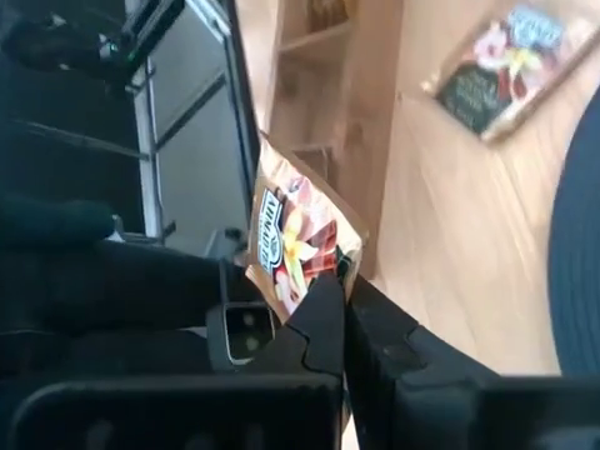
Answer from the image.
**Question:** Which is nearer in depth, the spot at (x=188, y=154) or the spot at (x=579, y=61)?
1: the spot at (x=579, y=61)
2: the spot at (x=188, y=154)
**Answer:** 1

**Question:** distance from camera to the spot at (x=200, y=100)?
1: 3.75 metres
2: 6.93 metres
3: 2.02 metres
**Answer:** 3

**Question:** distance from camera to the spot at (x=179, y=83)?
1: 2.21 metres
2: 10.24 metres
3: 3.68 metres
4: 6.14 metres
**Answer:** 1

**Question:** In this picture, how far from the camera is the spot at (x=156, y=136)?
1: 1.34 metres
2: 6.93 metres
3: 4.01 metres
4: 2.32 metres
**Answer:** 4

